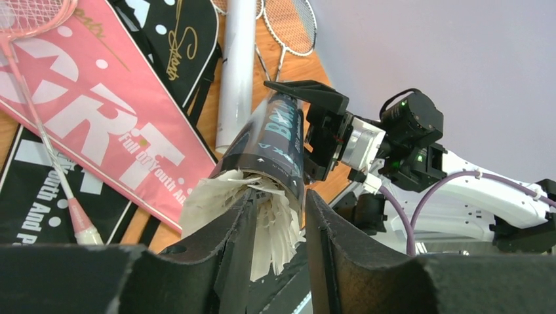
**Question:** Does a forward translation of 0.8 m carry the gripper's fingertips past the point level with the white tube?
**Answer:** yes

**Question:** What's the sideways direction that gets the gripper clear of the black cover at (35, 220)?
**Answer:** right

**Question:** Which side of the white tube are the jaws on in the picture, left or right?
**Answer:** right

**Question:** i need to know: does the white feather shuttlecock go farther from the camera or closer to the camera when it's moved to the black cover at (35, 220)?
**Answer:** farther

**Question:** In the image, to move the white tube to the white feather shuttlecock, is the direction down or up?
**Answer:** down

